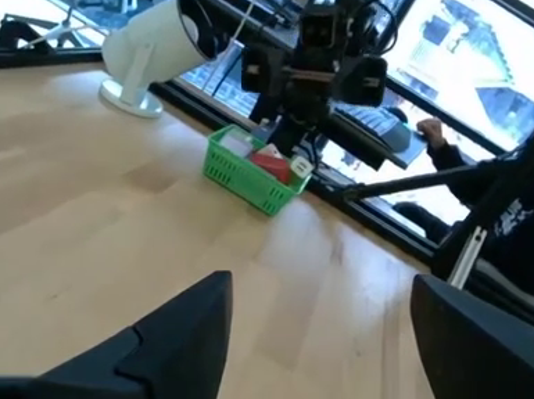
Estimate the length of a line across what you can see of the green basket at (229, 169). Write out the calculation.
Real span ≈ 14.5 cm
Opposite edges: (208, 140), (289, 200)
Apparent span = √((289 - 208)² + (200 - 140)²) = 101 px
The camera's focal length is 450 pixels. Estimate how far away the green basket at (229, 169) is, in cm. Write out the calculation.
Depth = focal length × real span / apparent span = 450 × 14.5 / 101 = 64.6 cm
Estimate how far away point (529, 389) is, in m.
0.063
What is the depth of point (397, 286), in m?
0.694
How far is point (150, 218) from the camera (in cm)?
51.2
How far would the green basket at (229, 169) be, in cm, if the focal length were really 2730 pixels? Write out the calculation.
Depth = focal length × real span / apparent span = 2730 × 14.5 / 101 = 391.9 cm
